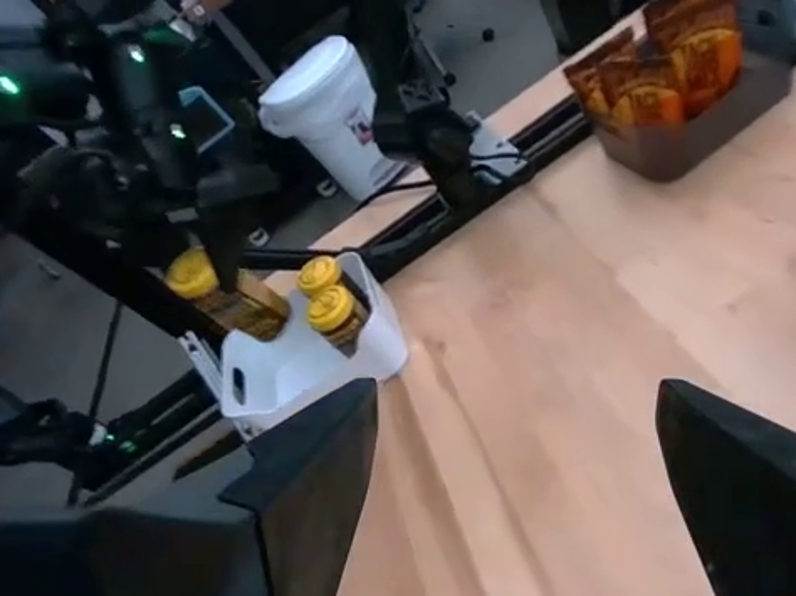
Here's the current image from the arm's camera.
Please report the distance between the fingertips and the yellow lid at x=192, y=282. Report lengths in cm. Just the number.
42.0

